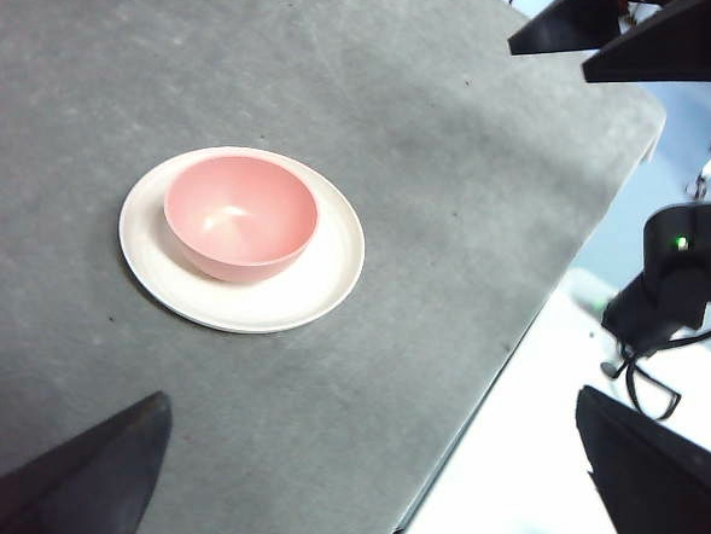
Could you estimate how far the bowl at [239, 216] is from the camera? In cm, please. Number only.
49.2
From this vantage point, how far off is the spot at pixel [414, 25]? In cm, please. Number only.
81.2
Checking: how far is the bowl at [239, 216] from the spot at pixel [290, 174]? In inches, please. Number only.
2.4
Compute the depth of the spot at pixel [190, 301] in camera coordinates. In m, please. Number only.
0.433
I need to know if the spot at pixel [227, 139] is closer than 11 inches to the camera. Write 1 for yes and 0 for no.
0
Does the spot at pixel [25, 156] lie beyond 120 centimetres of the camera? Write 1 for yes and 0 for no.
0
